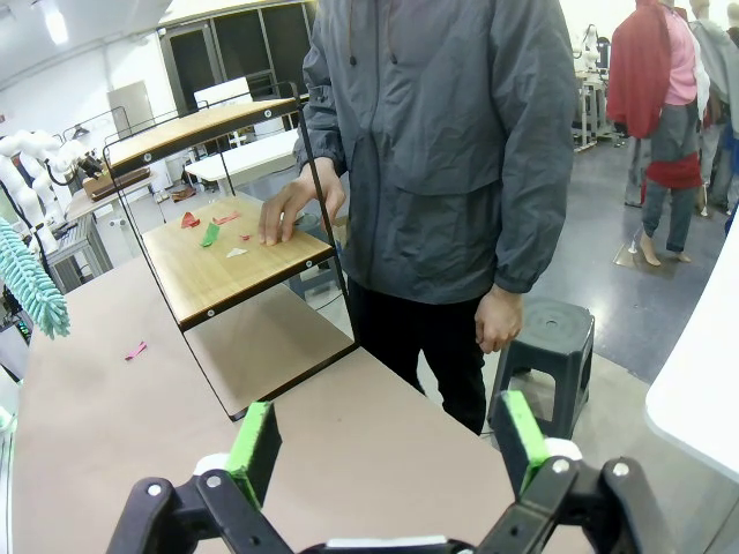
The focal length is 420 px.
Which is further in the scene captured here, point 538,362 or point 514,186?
point 538,362

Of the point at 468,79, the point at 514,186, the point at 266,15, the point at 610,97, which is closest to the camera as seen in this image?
the point at 468,79

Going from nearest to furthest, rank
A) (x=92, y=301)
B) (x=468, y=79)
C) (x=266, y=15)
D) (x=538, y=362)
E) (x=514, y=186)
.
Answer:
(x=468, y=79) → (x=514, y=186) → (x=92, y=301) → (x=538, y=362) → (x=266, y=15)

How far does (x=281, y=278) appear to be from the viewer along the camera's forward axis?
481 mm

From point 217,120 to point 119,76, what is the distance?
6.149m

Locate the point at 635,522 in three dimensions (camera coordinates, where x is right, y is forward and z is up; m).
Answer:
(0.058, 0.067, -0.051)

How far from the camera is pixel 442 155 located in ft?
1.740

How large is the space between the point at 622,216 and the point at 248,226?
2.613 meters

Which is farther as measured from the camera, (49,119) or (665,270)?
(49,119)

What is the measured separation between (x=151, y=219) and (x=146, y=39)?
2960 mm

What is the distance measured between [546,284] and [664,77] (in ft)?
3.945

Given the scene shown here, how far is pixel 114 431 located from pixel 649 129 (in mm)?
2242

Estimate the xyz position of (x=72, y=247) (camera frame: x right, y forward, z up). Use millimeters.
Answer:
(-1689, 1938, 234)

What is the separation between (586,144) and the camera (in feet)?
12.031

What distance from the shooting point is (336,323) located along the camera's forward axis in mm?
2173

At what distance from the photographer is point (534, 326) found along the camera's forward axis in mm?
1192

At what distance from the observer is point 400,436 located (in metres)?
0.445

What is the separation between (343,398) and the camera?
0.510 metres

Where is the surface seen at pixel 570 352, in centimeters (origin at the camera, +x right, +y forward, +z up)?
(56.4, 106.6, -17.9)

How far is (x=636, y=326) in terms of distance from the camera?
1557 millimetres

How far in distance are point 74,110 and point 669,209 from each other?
266.20 inches

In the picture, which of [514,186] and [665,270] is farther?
[665,270]

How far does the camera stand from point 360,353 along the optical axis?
579mm
